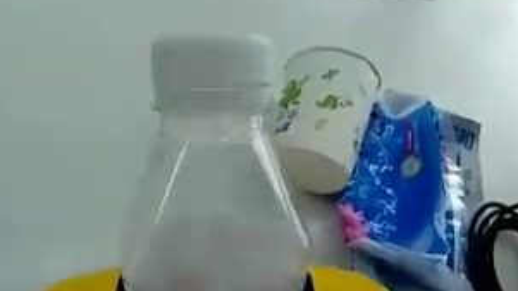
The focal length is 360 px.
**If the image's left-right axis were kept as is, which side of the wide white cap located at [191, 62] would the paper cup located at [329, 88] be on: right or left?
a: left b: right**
b

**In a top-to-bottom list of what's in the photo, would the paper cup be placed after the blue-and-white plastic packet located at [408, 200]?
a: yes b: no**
b

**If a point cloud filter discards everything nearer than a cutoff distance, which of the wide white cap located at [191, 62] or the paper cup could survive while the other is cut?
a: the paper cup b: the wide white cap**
a

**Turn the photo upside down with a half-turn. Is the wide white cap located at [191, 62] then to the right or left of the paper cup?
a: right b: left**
a

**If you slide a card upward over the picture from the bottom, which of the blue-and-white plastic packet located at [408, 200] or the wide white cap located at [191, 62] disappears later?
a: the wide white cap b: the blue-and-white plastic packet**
a

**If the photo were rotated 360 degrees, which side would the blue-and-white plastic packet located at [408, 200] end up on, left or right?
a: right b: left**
a

